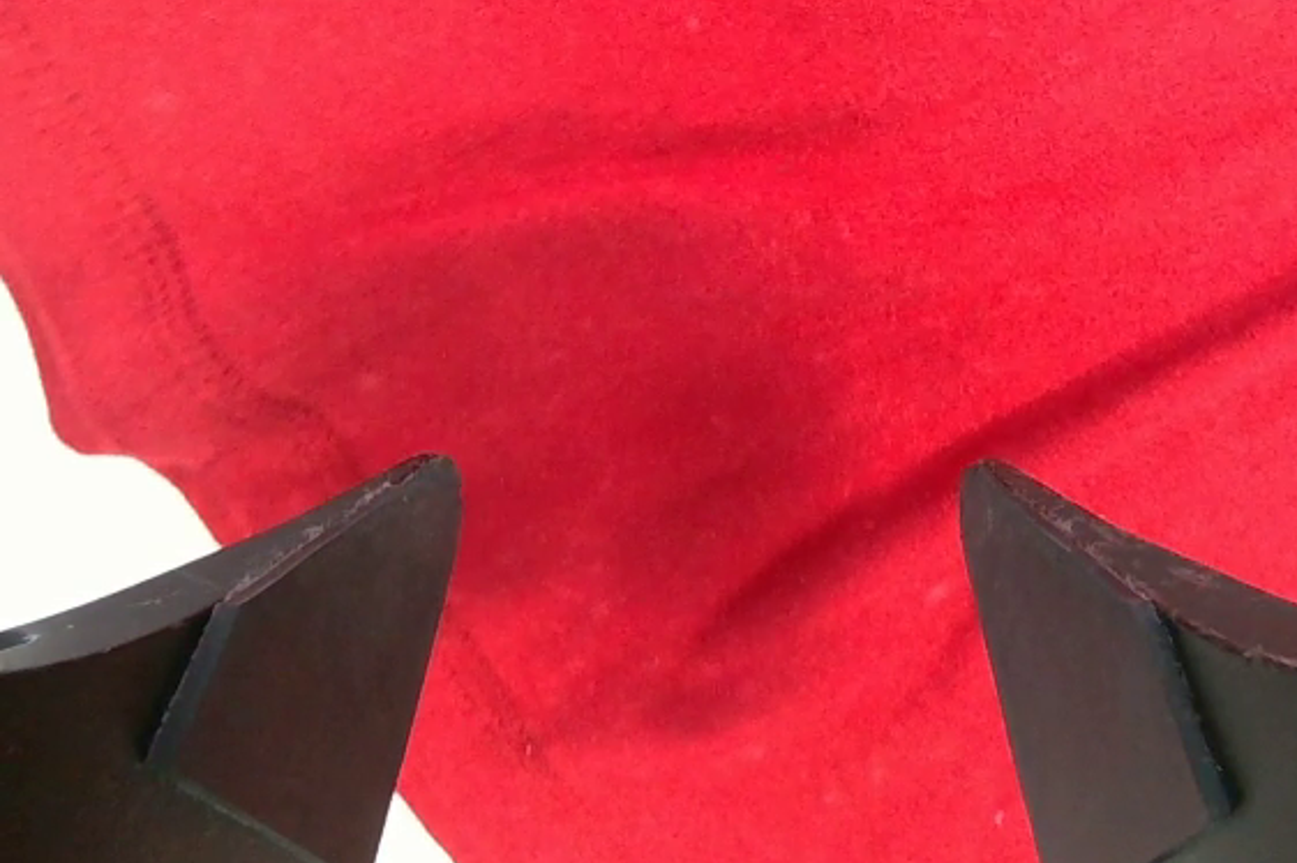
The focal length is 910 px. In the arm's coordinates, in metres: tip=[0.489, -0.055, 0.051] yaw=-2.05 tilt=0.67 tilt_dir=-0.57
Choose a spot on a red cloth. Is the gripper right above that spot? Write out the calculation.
Red cloth: pixel (721, 171)
Going straight down, the gripper lands at: (705, 427)
Error right in the image ≈ 0.003 m
Error up in the image ≈ 0.048 m
Image right, in the arm's axes = (cos(yaw), sin(yaw)) = (cos(-2.05), sin(-2.05)) = (-0.461, -0.887)
Image up, in the arm's axes = (-sin(yaw), cos(yaw)) = (0.887, -0.461)
Move = error right · image right + error up · image up = 0.003 · (-0.461, -0.887) + 0.048 · (0.887, -0.461) = (0.041, -0.025) m
Goal = tip + move = (0.489, -0.055) + (0.041, -0.025) = (0.530, -0.080) m
Length of the move = √(0.041² + (-0.025)²) = 0.048 m
Lined up (within 0.02 m)? 0.048 ≥ 0.02, so no
